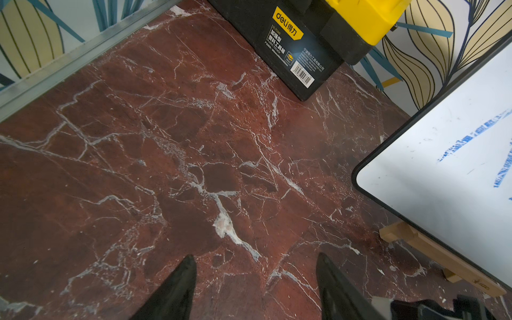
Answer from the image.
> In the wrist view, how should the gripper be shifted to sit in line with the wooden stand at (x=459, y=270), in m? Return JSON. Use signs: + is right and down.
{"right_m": 0.293, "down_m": 0.162}
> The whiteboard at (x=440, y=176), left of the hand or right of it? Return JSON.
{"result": "right"}
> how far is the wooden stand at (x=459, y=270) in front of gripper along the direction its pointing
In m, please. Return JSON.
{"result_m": 0.099}
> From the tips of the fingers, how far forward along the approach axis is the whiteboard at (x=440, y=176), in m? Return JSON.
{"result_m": 0.116}
